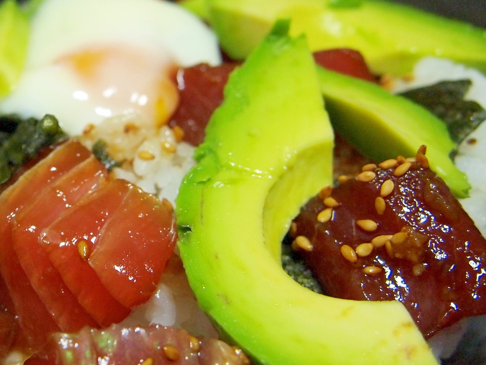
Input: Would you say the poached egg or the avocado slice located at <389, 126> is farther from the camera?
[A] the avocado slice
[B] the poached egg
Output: B
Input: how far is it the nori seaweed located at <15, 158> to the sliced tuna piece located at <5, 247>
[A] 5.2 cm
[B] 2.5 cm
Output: B
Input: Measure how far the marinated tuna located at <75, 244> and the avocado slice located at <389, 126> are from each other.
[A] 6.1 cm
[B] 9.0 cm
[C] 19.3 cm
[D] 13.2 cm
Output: A
